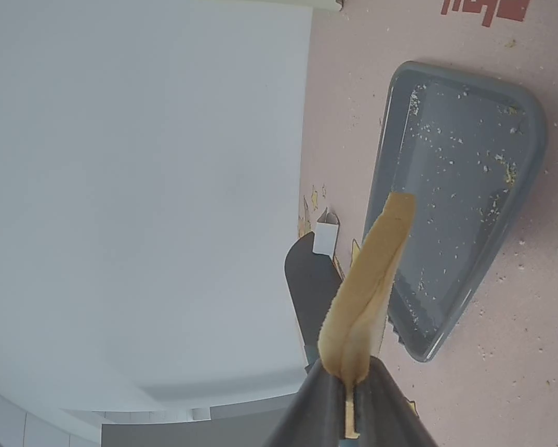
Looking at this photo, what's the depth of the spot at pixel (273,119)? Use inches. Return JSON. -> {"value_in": 19}
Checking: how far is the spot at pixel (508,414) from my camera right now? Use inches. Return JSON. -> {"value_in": 3}
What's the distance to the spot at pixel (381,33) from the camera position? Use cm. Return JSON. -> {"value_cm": 17}
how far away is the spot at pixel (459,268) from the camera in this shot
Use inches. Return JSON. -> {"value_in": 4}
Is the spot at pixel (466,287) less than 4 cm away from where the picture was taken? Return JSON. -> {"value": false}
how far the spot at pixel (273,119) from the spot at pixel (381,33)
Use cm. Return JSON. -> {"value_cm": 33}
